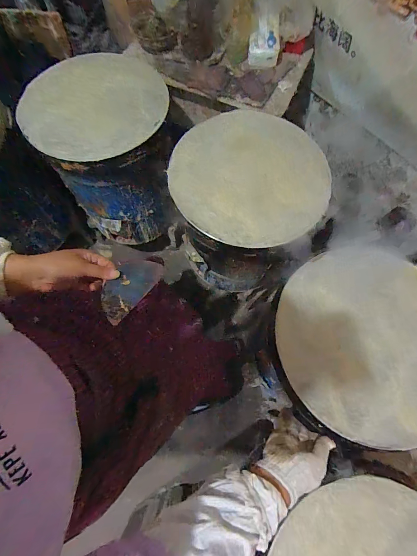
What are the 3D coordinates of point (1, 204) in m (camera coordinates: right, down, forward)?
(-0.629, -0.223, 0.830)

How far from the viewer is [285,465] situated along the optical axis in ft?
1.378

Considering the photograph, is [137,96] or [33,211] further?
[33,211]

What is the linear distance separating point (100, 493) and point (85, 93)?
36.65 inches

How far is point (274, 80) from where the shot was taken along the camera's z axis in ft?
2.824

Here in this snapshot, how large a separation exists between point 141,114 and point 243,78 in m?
0.359

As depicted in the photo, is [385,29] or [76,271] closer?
[76,271]

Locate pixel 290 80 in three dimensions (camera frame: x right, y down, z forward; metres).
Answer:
(0.251, -0.609, 0.843)

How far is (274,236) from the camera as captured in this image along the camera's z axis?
0.602 m

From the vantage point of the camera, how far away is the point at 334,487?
48.2 cm

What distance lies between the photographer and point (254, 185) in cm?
64.3

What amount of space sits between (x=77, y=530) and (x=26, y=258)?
1.399 ft

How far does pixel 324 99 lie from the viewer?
100.5cm

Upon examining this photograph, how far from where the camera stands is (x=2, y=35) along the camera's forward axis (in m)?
0.923

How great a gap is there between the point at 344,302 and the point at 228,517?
423 millimetres

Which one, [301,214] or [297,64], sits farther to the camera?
[297,64]

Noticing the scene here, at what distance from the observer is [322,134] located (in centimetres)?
108.0

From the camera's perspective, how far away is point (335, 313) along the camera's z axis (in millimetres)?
562

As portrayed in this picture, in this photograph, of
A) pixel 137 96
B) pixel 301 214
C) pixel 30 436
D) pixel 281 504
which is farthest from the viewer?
pixel 137 96

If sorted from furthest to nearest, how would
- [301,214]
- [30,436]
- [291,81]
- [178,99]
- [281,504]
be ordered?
1. [178,99]
2. [291,81]
3. [301,214]
4. [281,504]
5. [30,436]

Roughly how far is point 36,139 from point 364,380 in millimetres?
928

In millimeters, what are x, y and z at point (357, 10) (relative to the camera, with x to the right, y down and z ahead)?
(439, -789, 806)

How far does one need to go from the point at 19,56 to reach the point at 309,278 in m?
1.158
